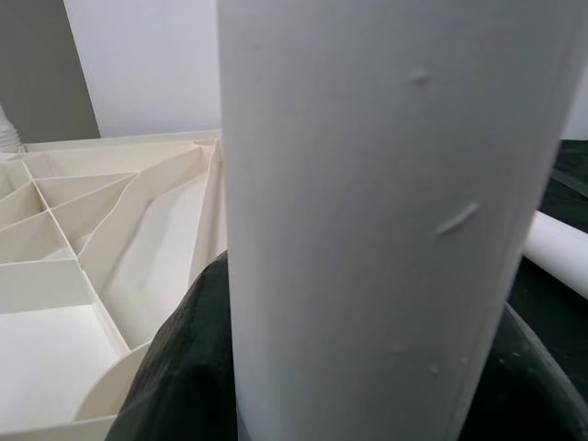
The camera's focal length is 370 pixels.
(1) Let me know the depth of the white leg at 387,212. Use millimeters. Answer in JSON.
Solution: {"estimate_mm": 50}
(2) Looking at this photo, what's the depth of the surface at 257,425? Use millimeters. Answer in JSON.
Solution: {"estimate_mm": 61}
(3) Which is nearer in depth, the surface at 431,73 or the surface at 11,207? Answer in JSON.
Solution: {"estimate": "surface at 431,73"}
